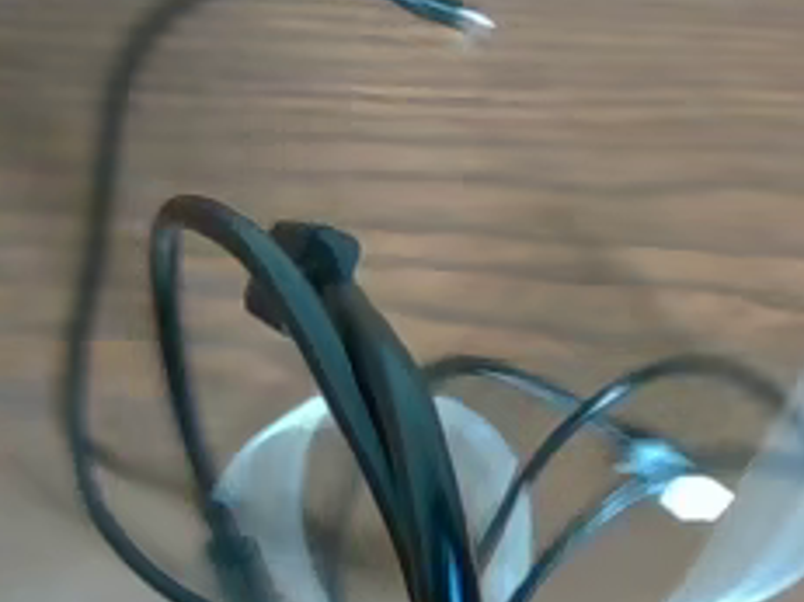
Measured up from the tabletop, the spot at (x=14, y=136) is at 0.0 cm.
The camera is 33.1 cm above the tabletop.
